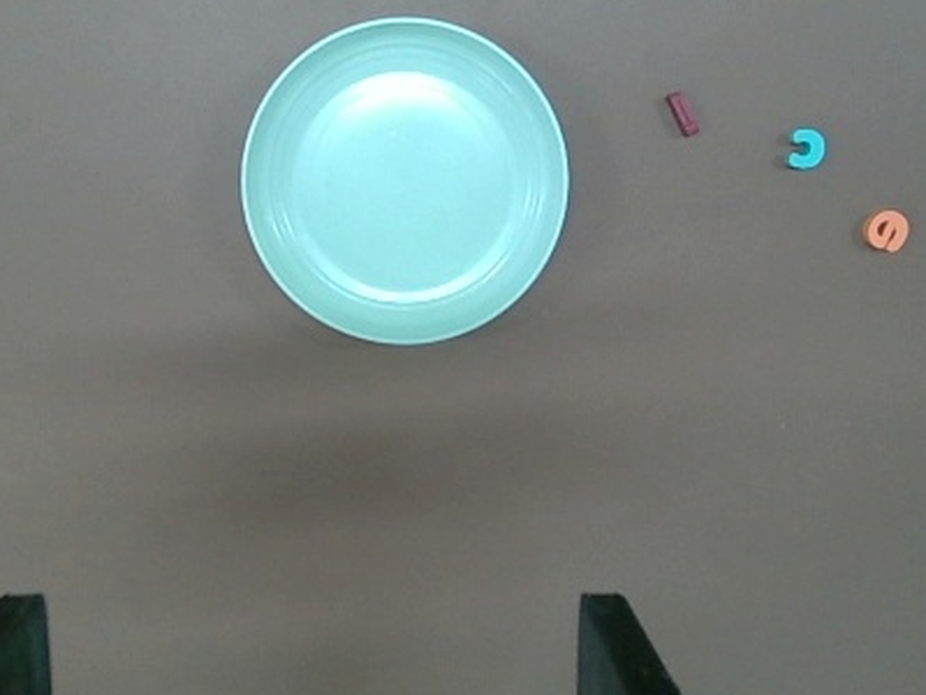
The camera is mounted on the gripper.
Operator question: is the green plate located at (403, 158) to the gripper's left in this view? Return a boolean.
False

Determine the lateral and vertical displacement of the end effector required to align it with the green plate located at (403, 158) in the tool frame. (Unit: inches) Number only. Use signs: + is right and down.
1.1, -3.9

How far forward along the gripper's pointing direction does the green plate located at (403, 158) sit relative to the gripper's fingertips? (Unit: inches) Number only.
15.9

